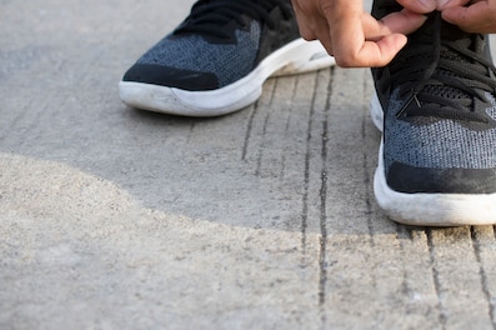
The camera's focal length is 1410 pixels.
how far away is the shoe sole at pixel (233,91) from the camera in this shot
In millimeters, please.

1142 millimeters.

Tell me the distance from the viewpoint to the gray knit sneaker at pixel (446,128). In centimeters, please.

100.3 centimeters.

